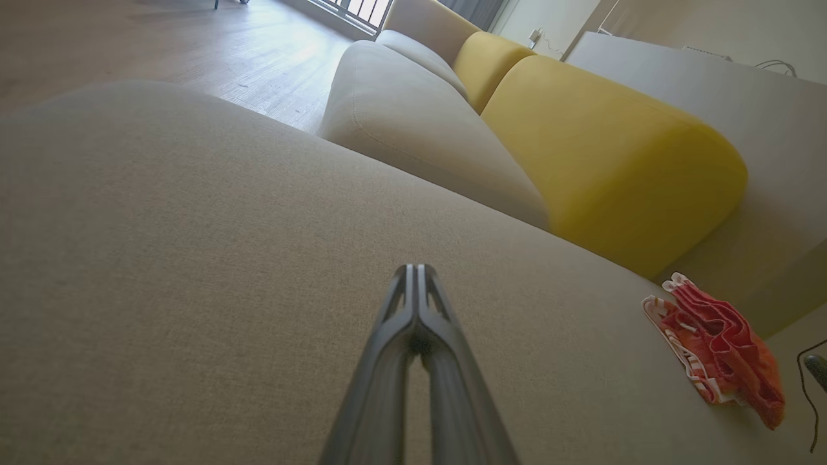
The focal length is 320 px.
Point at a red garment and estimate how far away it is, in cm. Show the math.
Position in the image: (716, 334)
Opposite edges: (706, 369), (750, 326)
Size in the image = √((750 - 706)² + (369 - 326)²) = 62 px
Real size ≈ 6.9 cm
Depth = focal length × real size / size in the image = 320 × 6.9 / 62 = 35.6 cm
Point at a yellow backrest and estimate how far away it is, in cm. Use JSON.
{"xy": [636, 172], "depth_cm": 69.0}
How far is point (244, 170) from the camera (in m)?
0.279
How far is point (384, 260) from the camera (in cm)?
26.6
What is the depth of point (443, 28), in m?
2.187
